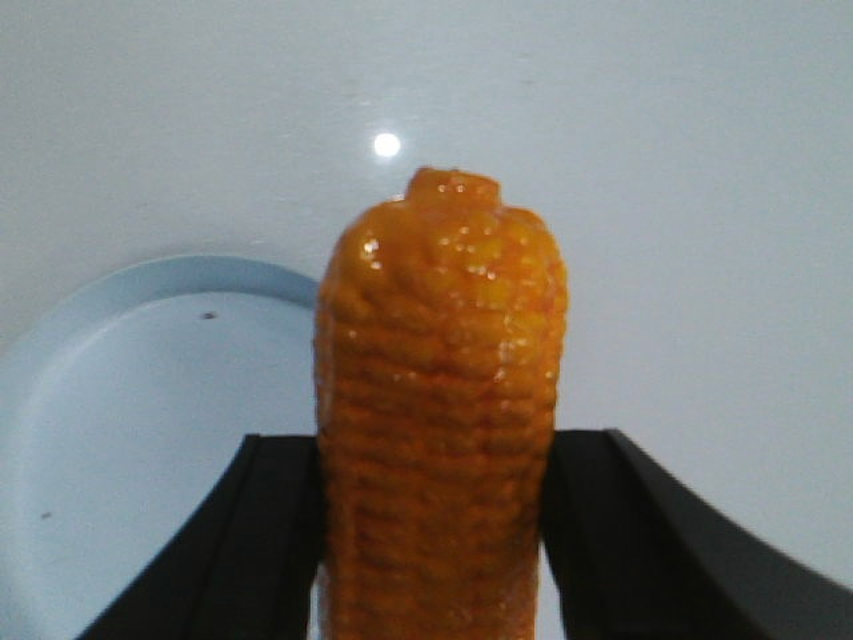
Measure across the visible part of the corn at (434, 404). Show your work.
Actual size ~ 3.7 cm
Endpoints: (317, 404), (553, 404)
Size in the image = 553 - 317 = 236 px
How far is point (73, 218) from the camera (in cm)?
28.1
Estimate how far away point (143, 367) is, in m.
0.267
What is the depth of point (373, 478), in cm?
9.9
